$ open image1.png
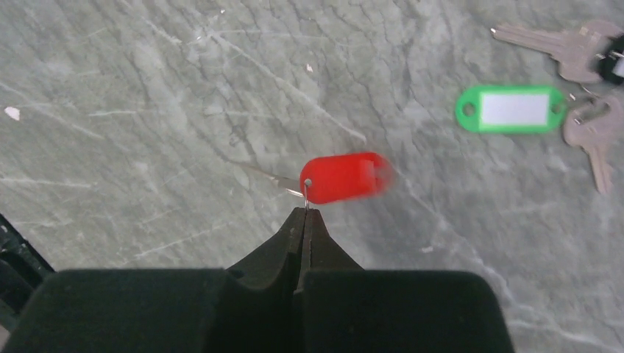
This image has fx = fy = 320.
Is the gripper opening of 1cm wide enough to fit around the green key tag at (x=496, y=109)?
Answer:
No
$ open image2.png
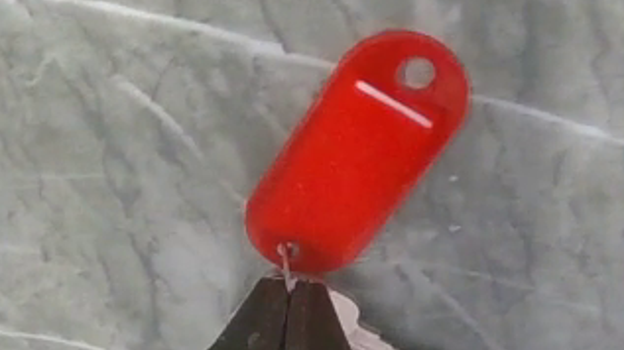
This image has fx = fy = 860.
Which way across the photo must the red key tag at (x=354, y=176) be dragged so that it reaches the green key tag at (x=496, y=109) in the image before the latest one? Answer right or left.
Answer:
right
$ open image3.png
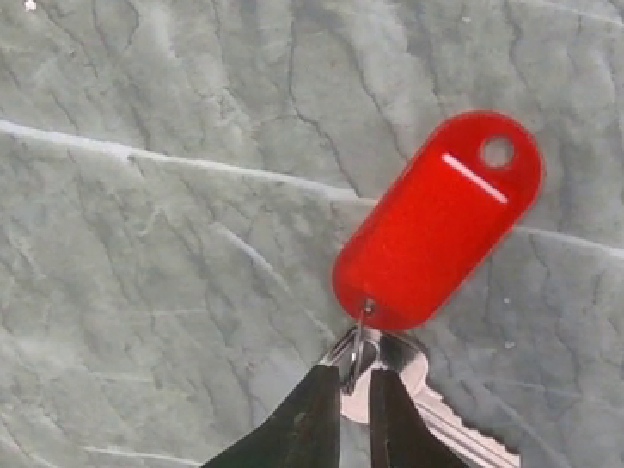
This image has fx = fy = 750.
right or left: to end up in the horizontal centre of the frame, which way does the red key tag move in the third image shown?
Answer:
left
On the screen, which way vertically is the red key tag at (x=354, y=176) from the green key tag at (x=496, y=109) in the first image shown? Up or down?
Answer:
down
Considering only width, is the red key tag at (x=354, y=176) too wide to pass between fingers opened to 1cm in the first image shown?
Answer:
Yes
